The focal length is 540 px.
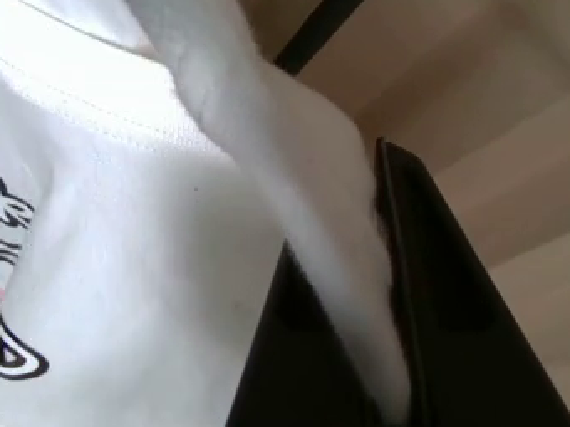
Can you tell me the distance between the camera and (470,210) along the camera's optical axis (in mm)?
686

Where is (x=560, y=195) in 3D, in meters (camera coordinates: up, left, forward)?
(0.021, -0.312, 0.591)

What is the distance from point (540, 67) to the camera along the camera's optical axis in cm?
52.9

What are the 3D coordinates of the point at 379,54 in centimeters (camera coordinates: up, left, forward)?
(19.5, -11.6, 64.8)

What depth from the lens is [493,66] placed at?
0.562m

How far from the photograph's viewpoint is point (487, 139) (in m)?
0.613

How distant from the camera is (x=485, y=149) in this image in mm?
622

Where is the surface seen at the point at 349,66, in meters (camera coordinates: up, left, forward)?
(0.190, -0.084, 0.685)

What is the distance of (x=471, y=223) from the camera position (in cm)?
70.4

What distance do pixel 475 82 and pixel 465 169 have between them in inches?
4.62

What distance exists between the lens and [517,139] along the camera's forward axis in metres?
0.589

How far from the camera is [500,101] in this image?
1.888 ft

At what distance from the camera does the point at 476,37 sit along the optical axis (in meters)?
0.559
